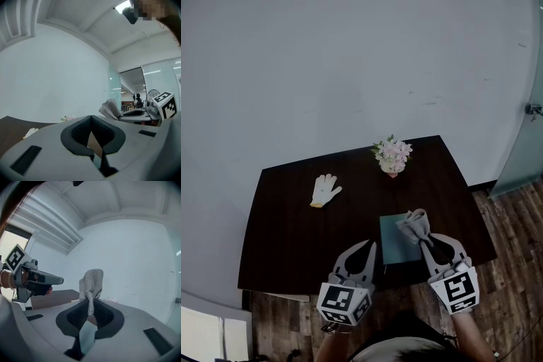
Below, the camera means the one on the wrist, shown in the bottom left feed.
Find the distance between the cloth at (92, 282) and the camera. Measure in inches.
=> 4.8 inches
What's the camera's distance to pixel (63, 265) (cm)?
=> 154.1 centimeters
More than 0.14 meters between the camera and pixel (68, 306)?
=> No
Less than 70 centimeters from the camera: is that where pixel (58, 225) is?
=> No
